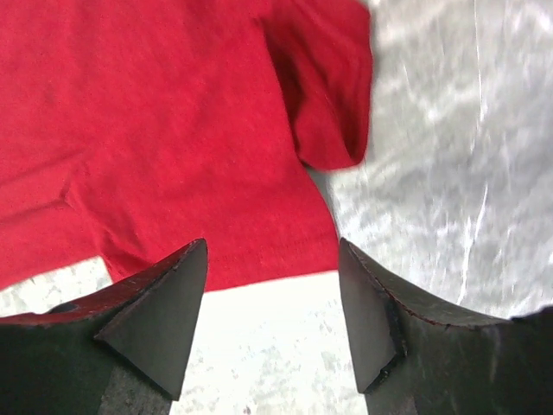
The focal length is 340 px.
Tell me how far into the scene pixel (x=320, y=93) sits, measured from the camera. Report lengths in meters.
The range from the camera to pixel (x=320, y=93) is 0.190 meters.
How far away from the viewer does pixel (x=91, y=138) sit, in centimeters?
The camera is separated from pixel (x=91, y=138) by 26.2 centimeters.
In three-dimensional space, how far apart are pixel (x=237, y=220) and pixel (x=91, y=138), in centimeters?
Pixel (x=237, y=220) and pixel (x=91, y=138) are 13.5 centimeters apart.
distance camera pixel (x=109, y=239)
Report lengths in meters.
The camera is separated from pixel (x=109, y=239) by 0.271 meters.
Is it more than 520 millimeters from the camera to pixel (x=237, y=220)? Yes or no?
No
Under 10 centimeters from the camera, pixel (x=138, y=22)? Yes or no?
No
